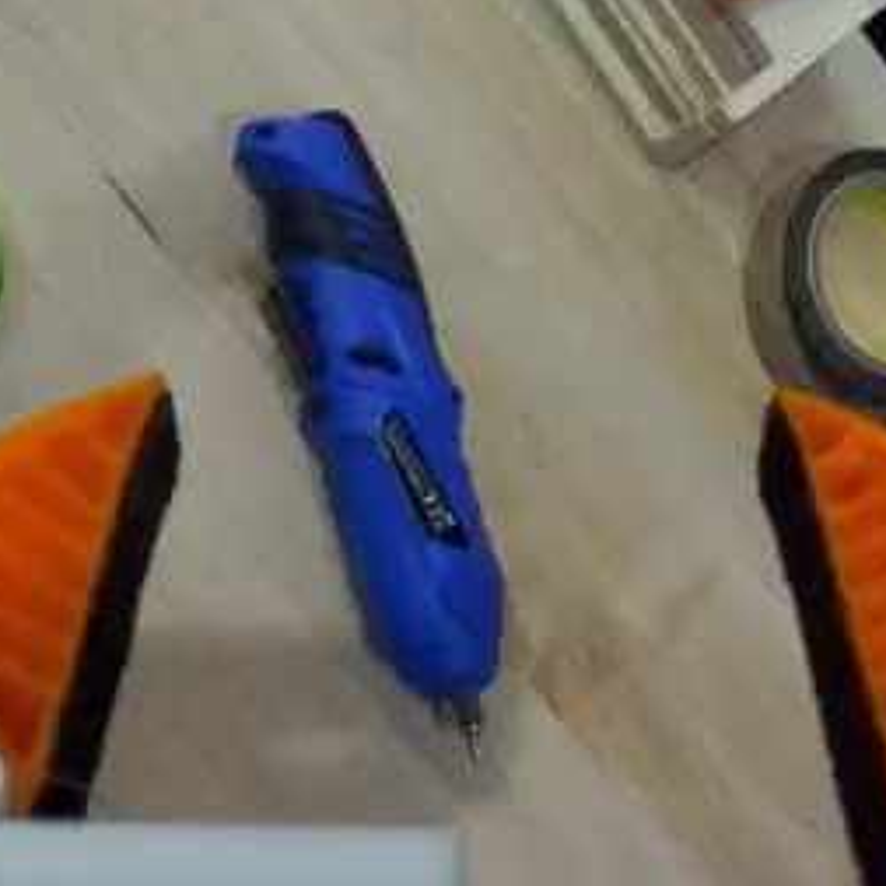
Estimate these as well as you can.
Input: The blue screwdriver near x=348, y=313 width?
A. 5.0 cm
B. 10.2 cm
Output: A
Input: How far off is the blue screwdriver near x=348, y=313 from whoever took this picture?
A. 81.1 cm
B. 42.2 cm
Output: B
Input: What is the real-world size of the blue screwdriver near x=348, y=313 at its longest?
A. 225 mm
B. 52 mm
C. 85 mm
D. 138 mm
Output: A
